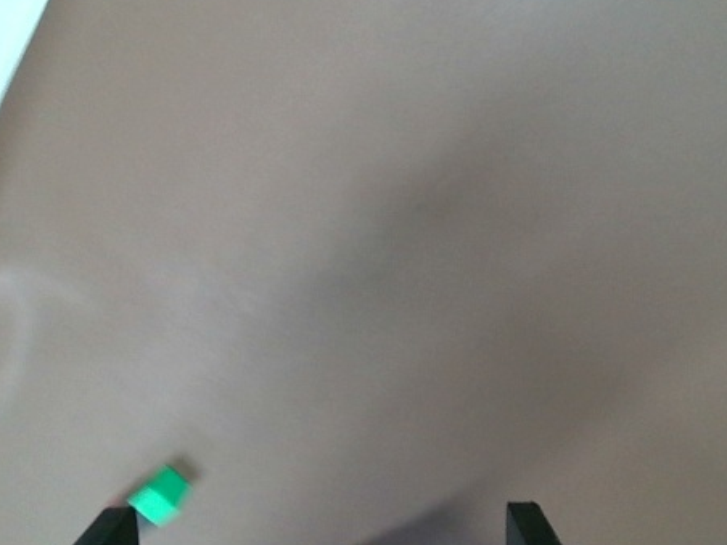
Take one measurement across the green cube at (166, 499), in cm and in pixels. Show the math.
Real size ≈ 4.5 cm
Edges: (147, 480), (179, 512)
Apparent size = sqrt((179 - 147)^2 + (512 - 480)^2) = 45 px
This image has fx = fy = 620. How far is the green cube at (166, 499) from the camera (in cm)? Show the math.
Depth = focal length * real size / apparent size = 620 * 4.5 / 45 = 62.0 cm
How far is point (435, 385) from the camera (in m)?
0.54
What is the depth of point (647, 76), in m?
0.41
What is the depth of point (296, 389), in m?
0.56
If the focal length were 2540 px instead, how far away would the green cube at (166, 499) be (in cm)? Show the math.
Depth = focal length * real size / apparent size = 2540 * 4.5 / 45 = 254.0 cm
